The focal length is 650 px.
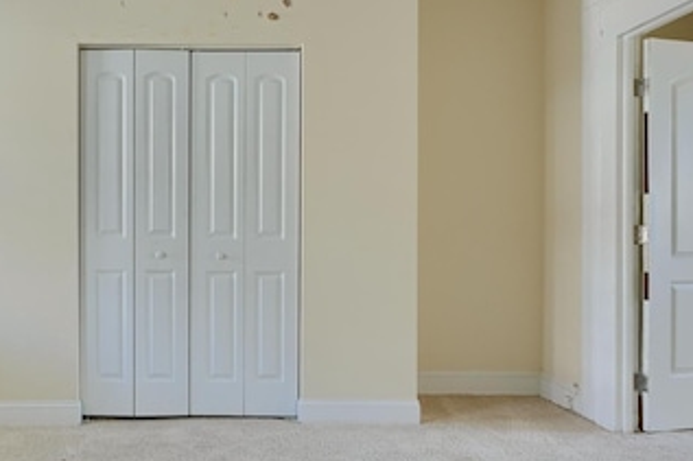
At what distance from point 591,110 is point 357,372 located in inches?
78.4

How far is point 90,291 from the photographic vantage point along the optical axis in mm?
3400

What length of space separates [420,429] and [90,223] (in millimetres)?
2100

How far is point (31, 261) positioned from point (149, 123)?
1.00 m

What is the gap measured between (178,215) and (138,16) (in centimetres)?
111

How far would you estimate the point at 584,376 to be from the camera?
405 centimetres

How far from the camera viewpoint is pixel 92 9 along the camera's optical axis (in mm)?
3365

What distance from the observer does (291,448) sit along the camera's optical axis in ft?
10.3

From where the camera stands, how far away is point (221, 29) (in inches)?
138

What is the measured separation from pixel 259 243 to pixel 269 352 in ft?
2.02

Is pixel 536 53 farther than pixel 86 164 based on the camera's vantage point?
Yes

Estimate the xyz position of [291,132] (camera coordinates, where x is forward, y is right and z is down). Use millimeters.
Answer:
(3623, -326, -546)

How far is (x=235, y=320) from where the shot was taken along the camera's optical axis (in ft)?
11.7

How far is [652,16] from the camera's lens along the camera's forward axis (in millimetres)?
3518

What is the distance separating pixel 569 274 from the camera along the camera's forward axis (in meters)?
4.24

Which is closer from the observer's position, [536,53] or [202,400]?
[202,400]

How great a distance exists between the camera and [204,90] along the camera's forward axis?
354cm

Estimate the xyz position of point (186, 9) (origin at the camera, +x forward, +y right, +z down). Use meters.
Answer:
(3.47, -0.89, -1.21)

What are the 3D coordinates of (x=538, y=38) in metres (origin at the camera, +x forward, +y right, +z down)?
(4.56, 1.19, -1.25)

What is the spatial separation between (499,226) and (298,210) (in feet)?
4.99

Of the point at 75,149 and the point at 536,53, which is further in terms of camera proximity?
the point at 536,53
